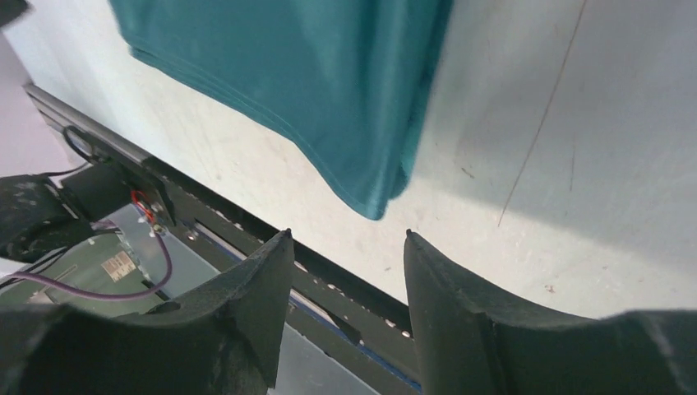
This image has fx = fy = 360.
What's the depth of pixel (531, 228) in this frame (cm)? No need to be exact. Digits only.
14
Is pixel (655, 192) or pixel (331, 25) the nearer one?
pixel (655, 192)
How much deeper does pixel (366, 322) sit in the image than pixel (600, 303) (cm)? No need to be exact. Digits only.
13
